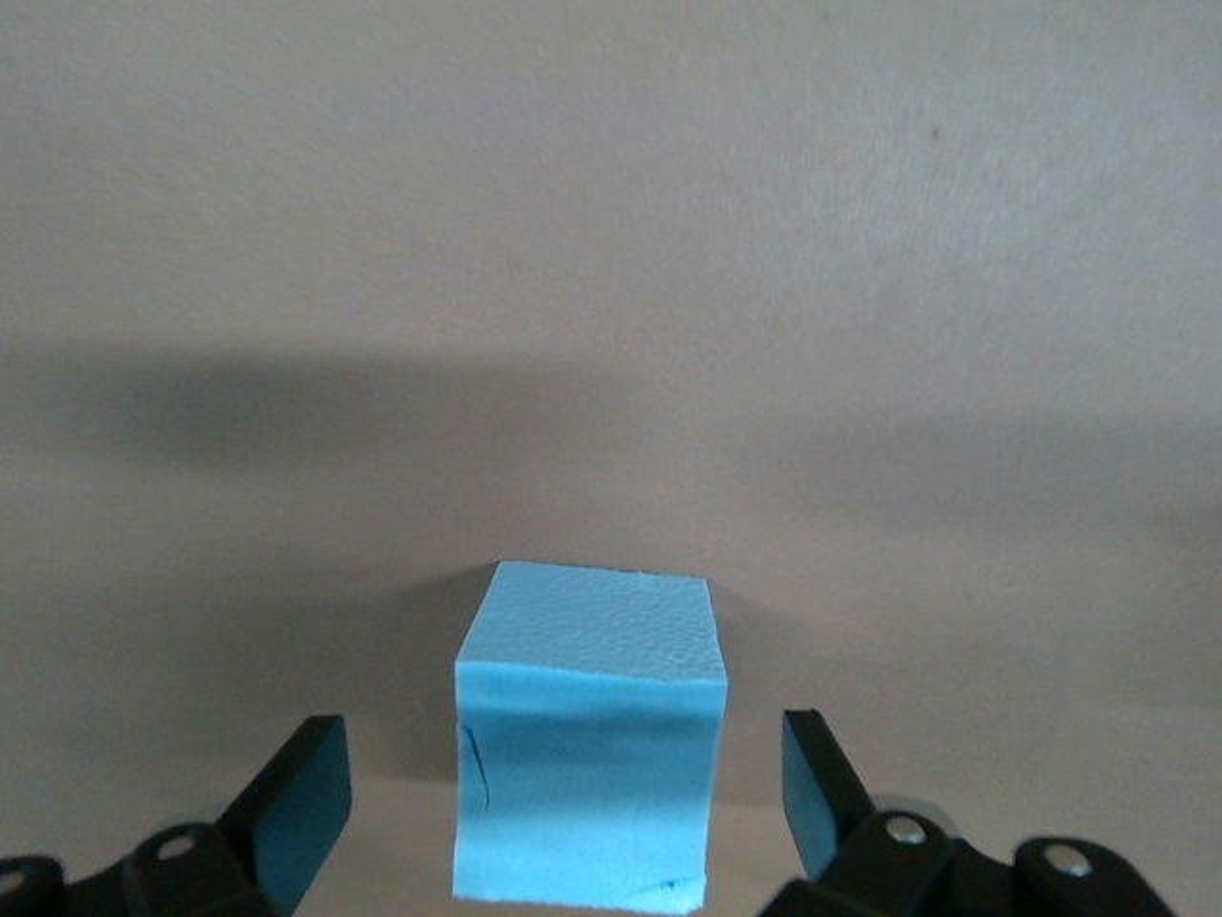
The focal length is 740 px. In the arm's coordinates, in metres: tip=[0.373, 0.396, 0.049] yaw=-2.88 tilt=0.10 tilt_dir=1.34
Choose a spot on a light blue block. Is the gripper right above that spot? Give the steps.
Light blue block: pixel (587, 669)
Where the gripper would land: (567, 730)
Offset right in the image ≈ 0.006 m
Offset up in the image ≈ 0.020 m
Image right, in the arm's axes = (cos(yaw), sin(yaw)) = (cos(-2.88), sin(-2.88)) = (-0.966, -0.259)
Image up, in the arm's axes = (-sin(yaw), cos(yaw)) = (0.259, -0.966)
Move = offset right × image right + offset up × image up = 0.006 × (-0.966, -0.259) + 0.020 × (0.259, -0.966) = (-0.001, -0.021) m
Target = tip + move = (0.373, 0.396) + (-0.001, -0.021) = (0.372, 0.375) m
Length of the move = √((-0.001)² + (-0.021)²) = 0.021 m
Lined up (within 0.02 m)? 0.021 ≥ 0.02, so no
